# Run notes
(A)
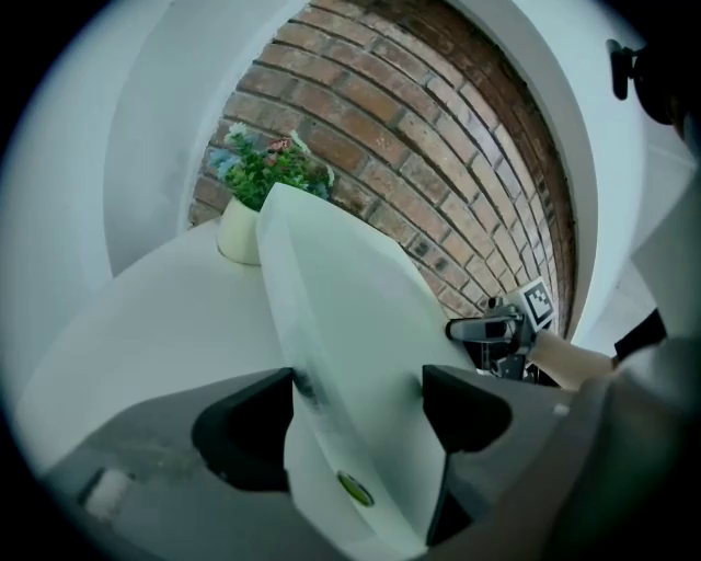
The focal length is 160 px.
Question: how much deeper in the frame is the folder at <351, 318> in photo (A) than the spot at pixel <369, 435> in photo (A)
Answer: 34 millimetres

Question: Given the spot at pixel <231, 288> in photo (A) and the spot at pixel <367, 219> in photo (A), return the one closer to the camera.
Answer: The spot at pixel <231, 288> in photo (A)

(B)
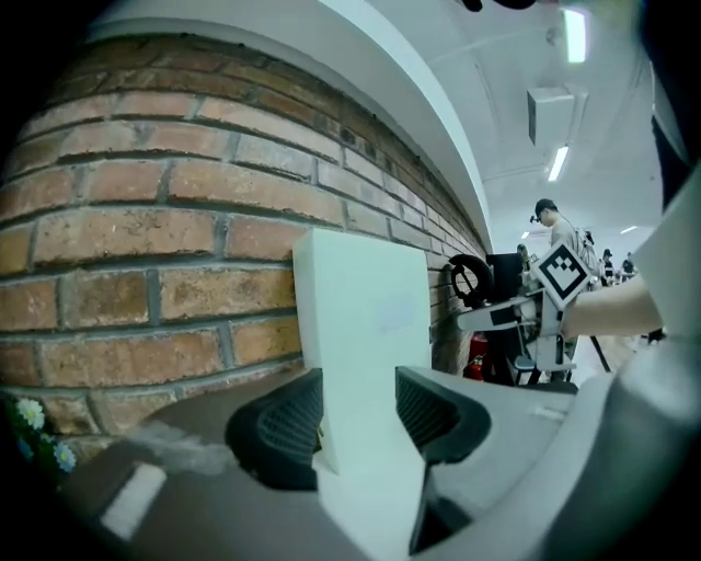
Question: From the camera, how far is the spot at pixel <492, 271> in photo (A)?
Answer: 430 millimetres

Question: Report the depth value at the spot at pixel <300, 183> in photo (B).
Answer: 201 millimetres

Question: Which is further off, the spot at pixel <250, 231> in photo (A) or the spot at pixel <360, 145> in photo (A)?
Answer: The spot at pixel <360, 145> in photo (A)

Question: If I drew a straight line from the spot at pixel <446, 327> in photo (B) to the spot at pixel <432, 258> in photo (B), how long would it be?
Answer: 297 millimetres

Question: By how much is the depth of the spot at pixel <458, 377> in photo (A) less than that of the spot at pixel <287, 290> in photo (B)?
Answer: 123 millimetres

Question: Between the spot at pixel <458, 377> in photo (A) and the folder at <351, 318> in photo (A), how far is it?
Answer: 64 millimetres

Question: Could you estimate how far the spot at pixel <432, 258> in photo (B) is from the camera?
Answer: 503 millimetres

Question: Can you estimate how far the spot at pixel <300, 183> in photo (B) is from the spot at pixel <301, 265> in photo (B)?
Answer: 125 millimetres

